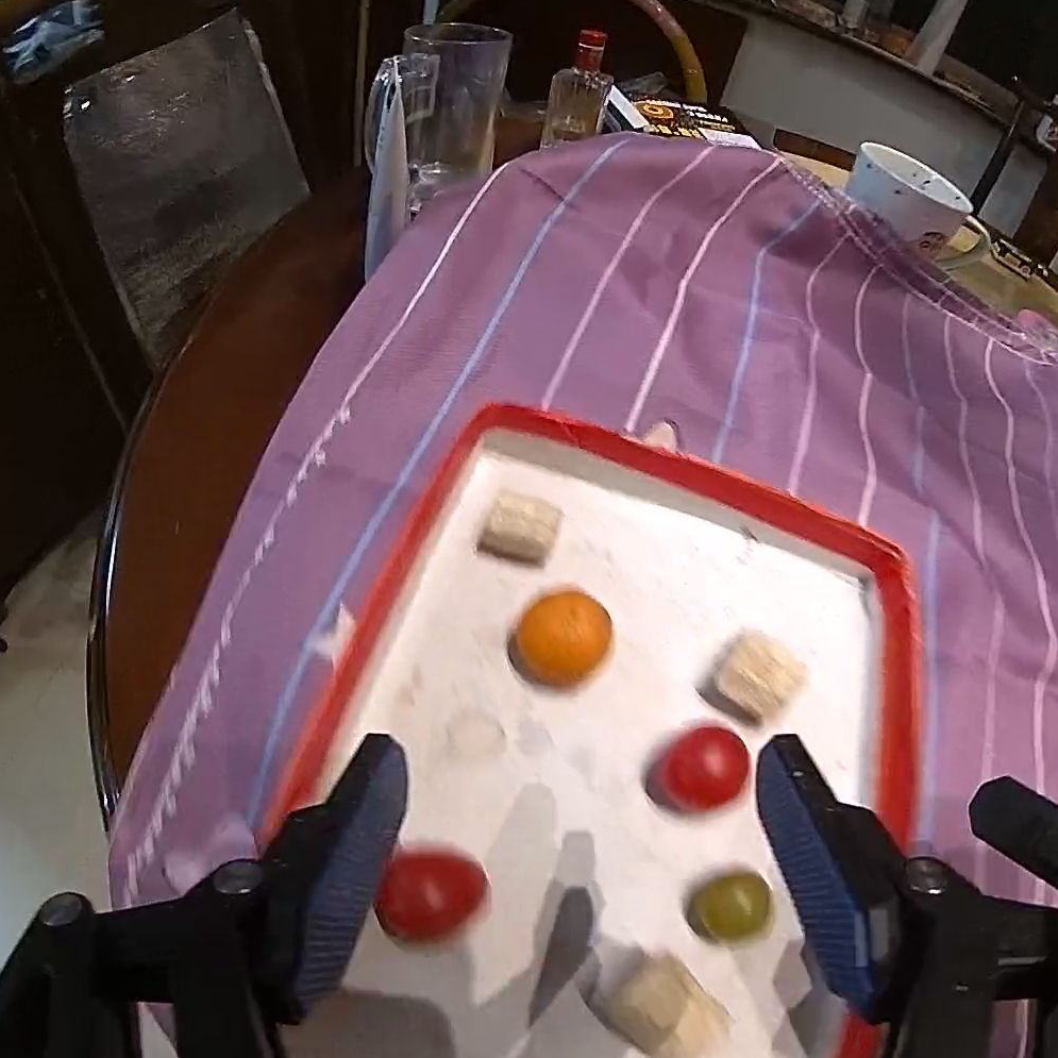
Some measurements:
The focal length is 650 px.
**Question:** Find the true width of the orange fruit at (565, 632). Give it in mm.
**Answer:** about 35 millimetres

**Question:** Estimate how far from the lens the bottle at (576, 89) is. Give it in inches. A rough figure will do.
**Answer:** about 19 inches

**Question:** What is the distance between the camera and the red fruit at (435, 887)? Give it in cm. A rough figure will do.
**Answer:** about 17 centimetres

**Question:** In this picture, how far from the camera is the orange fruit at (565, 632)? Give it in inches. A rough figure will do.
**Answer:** about 9 inches

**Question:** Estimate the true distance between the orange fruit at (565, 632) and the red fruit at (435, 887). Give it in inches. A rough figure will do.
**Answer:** about 4 inches

